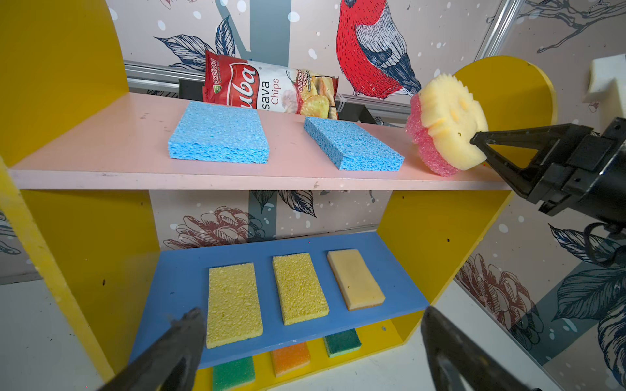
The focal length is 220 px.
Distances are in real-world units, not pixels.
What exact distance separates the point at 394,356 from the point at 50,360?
2.083 feet

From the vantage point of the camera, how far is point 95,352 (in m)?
0.22

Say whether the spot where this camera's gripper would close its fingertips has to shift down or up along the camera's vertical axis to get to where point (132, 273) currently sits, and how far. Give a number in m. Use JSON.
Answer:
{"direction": "down", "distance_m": 0.051}

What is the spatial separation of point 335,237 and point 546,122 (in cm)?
40.1

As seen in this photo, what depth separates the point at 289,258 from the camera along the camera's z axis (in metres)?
0.44

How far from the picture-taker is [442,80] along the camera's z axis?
0.807ft

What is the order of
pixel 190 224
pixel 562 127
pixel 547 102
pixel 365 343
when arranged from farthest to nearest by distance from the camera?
pixel 190 224 → pixel 365 343 → pixel 547 102 → pixel 562 127

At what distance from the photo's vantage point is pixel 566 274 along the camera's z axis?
1.715 feet

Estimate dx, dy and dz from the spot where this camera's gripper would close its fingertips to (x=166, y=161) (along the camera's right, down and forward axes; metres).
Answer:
(-0.108, -0.071, 0.070)

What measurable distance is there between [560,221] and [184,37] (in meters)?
0.90

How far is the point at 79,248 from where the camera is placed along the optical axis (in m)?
0.19

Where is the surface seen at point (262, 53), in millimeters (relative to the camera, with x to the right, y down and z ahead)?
(-105, -274, 471)

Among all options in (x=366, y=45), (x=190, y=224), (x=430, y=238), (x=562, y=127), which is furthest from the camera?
(x=190, y=224)

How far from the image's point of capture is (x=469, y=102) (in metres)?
0.26

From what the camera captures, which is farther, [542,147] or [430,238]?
[430,238]

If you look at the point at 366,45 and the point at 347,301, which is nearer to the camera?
the point at 347,301

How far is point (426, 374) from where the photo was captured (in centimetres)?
46.3

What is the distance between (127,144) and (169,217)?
0.46m

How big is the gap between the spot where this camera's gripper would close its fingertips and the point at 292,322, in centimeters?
29.3

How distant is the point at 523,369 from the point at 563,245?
0.29 meters

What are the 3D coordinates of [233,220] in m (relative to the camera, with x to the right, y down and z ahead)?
(-0.228, 0.080, 0.644)

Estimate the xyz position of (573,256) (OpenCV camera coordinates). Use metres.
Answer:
(0.609, 0.144, 0.511)

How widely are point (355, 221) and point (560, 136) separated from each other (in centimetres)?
66.4

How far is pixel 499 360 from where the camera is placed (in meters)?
0.52

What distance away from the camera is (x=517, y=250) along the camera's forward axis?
0.60m

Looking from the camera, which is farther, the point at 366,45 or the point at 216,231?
the point at 216,231

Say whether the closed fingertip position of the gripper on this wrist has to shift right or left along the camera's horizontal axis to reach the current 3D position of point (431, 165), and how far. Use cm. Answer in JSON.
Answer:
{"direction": "right", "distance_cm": 14.2}
